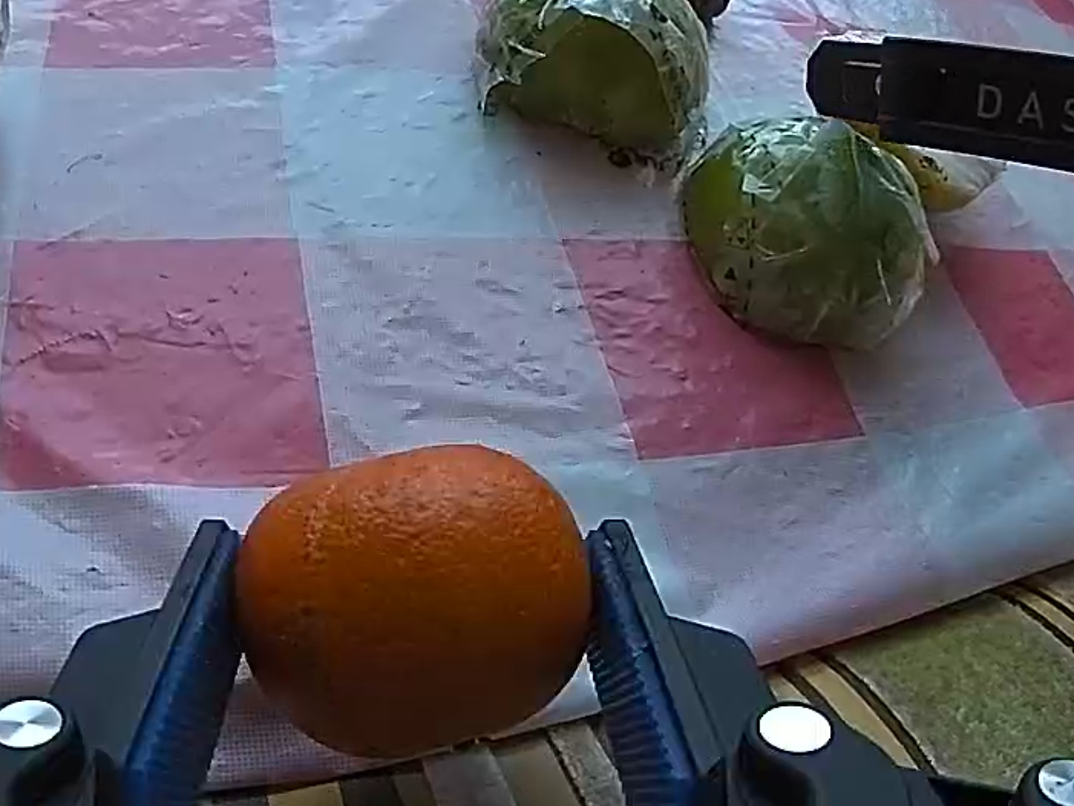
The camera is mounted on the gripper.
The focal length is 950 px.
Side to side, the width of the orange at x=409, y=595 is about 4.0 centimeters.
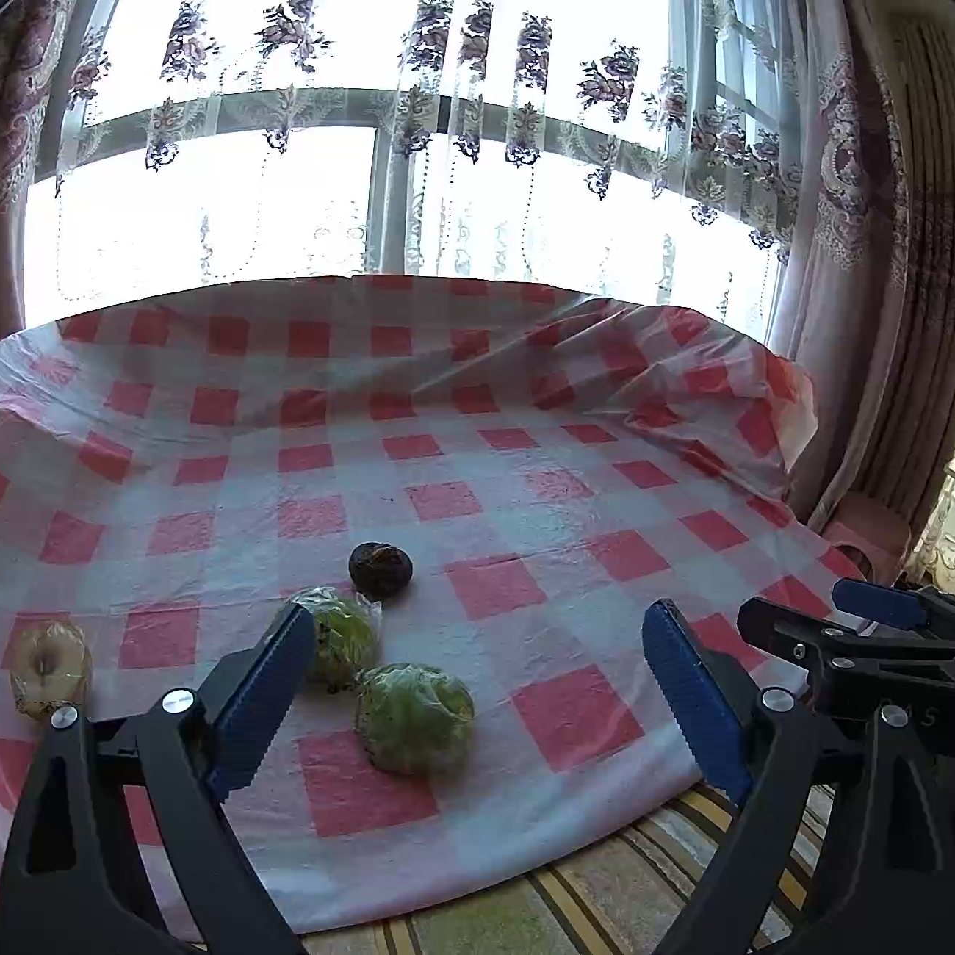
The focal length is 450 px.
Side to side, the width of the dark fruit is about 4.0 centimeters.
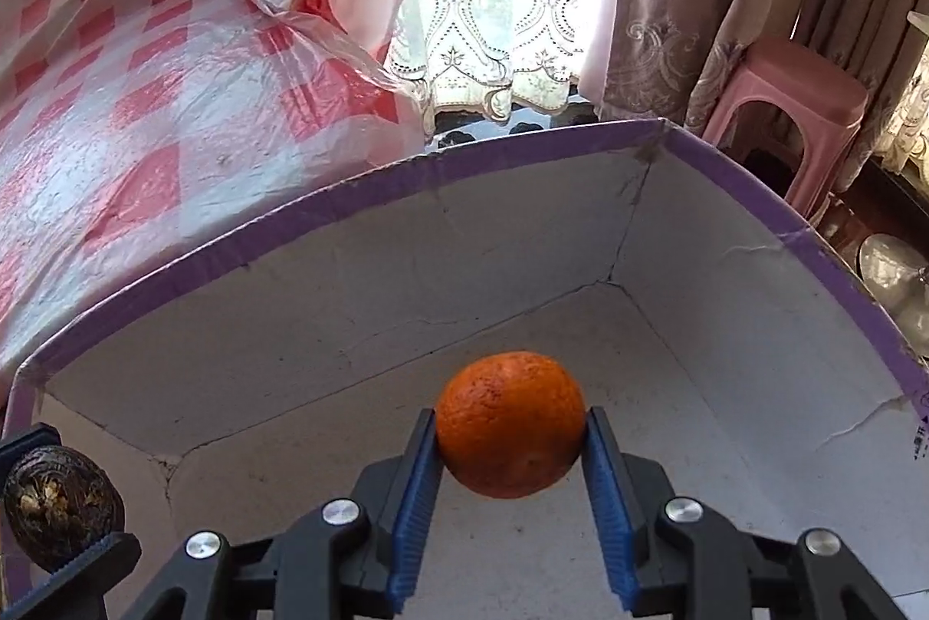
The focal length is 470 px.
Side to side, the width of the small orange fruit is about 3.5 centimeters.
